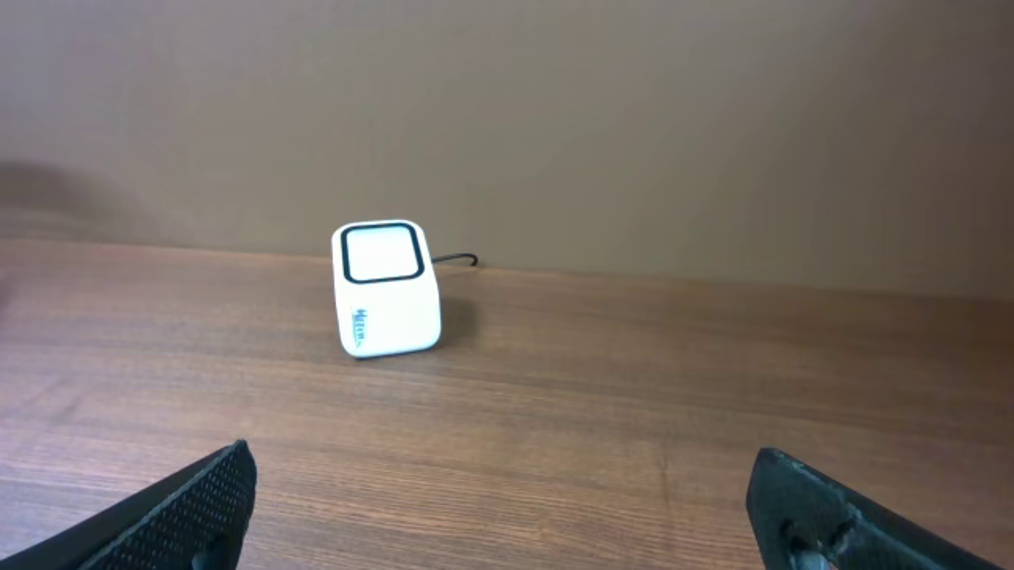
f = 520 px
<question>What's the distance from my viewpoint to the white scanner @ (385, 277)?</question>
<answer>46.2cm</answer>
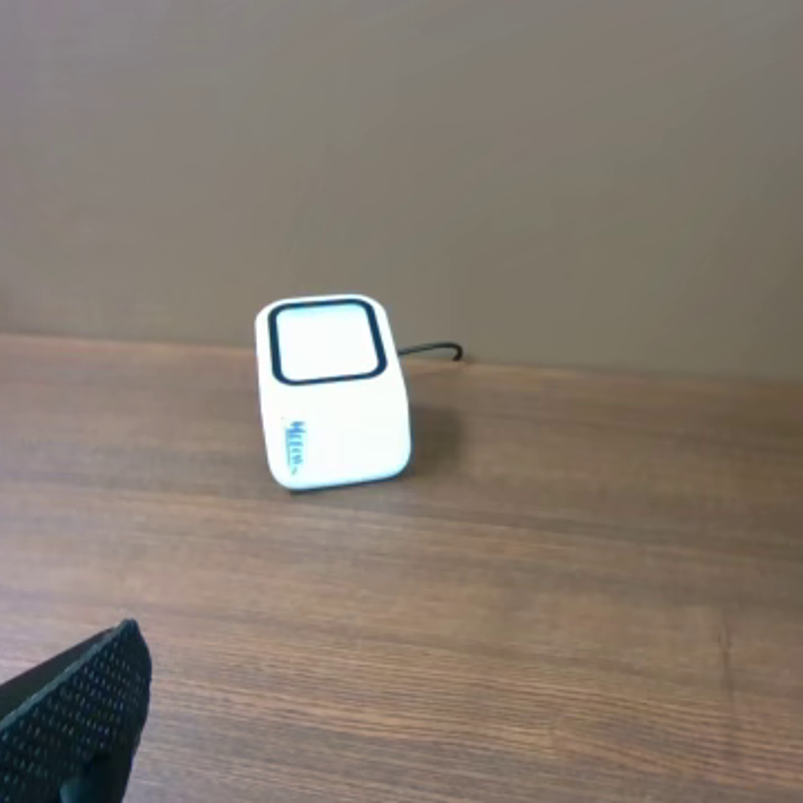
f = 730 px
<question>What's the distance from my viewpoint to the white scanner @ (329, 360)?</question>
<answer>46.9cm</answer>
